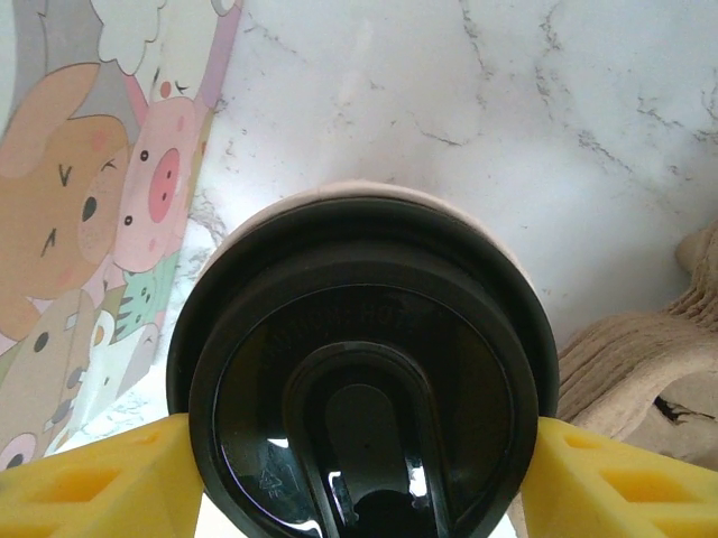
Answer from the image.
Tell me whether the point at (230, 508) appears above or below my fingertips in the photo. Below.
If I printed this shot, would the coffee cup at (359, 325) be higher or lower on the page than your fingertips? Higher.
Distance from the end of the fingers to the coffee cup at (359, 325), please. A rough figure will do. Approx. 3 cm.
